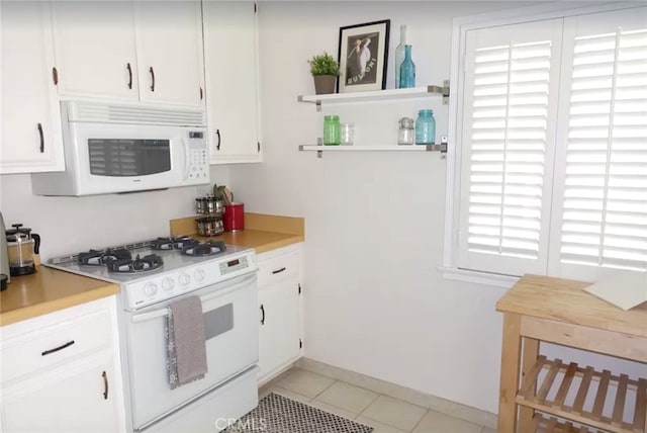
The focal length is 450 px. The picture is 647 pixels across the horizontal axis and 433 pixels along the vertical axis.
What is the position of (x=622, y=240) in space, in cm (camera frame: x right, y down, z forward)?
(133, 11, 201)

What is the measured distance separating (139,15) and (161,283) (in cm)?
134

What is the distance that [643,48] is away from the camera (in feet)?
6.19

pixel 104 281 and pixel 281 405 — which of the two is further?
pixel 281 405

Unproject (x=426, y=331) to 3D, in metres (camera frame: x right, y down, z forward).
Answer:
(0.60, 0.67, 2.62)

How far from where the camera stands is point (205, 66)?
263 centimetres

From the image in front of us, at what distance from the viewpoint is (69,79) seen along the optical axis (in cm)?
199

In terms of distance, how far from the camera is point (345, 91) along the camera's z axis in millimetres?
2674

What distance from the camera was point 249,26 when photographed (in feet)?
9.47

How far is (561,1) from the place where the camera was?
6.71 ft

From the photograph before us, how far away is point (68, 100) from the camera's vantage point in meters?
1.98

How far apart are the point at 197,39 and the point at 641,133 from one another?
226 centimetres

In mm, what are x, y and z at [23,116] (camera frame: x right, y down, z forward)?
(-1237, -411, 1865)

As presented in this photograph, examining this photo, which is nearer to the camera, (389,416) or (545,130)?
(545,130)

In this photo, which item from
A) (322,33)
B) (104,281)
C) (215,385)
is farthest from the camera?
(322,33)

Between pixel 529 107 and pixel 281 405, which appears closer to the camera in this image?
pixel 529 107

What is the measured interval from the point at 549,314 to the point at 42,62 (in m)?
2.30

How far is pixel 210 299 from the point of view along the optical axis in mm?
2246

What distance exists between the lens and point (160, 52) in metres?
2.37

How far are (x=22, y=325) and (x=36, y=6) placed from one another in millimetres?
1290

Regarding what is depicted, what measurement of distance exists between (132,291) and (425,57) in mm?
1873

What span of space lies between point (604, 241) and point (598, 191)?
0.74ft

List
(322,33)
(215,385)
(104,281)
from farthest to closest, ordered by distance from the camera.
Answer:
(322,33)
(215,385)
(104,281)
